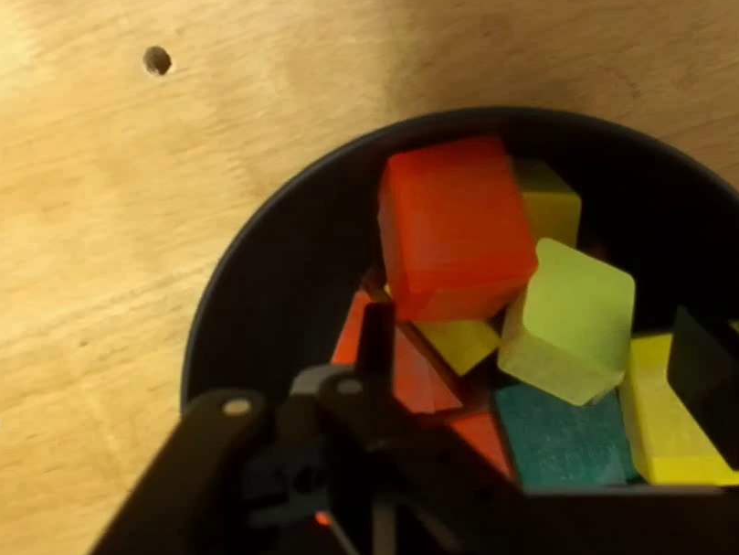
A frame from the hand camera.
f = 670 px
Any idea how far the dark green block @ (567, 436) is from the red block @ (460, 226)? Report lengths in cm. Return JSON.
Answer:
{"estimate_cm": 8.1}
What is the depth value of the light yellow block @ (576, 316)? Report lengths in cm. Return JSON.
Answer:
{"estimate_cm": 17.0}
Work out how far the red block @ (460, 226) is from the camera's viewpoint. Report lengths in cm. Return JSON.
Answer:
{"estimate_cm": 16.8}
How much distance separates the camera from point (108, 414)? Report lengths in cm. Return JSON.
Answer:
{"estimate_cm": 27.2}
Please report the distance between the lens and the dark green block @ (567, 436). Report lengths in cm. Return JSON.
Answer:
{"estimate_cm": 20.3}
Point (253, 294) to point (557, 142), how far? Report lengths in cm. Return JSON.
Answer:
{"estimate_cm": 9.4}
